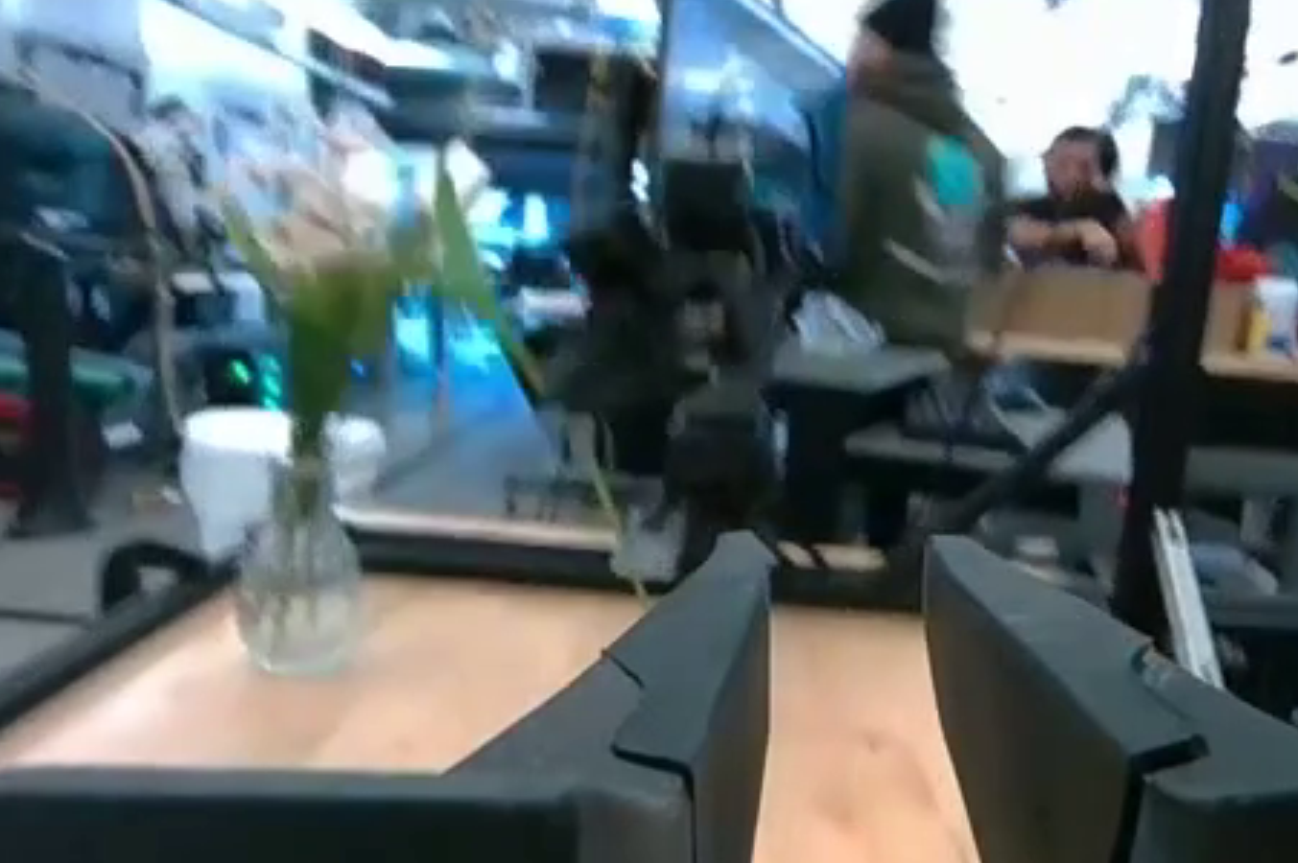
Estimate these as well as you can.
Along its longest axis, the vase at pixel (303, 576) measures 5 in.
The vase at pixel (303, 576) appears at a camera distance of 22 in.
